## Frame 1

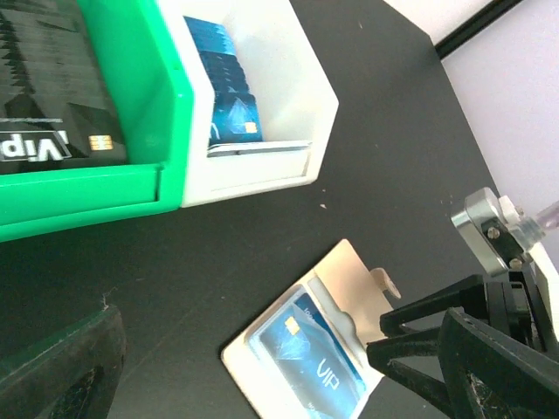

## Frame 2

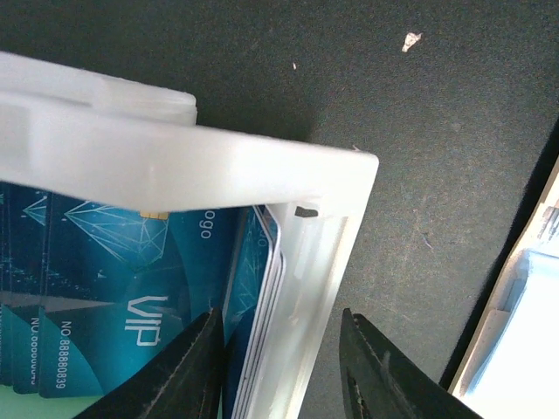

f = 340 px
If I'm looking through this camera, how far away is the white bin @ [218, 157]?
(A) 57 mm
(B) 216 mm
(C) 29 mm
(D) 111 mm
A
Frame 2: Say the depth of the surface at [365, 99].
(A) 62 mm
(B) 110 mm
B
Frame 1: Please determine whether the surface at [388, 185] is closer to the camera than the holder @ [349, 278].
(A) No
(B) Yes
A
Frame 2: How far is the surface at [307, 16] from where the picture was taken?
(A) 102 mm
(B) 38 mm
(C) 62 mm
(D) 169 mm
A
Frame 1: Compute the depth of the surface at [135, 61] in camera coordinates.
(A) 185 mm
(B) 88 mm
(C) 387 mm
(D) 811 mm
A
